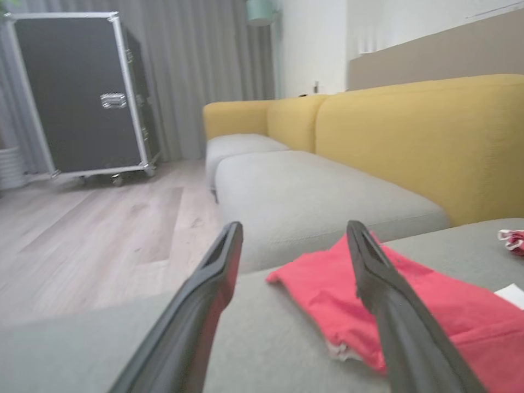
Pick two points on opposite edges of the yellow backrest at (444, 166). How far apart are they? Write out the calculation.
Real size ~ 42.5 cm
Opposite edges: (437, 81), (449, 217)
Apparent size = sqrt((449 - 437)**2 + (217 - 81)**2) = 137 px
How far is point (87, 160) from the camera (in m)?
2.08
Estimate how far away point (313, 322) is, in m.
0.29
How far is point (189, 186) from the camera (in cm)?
218.6
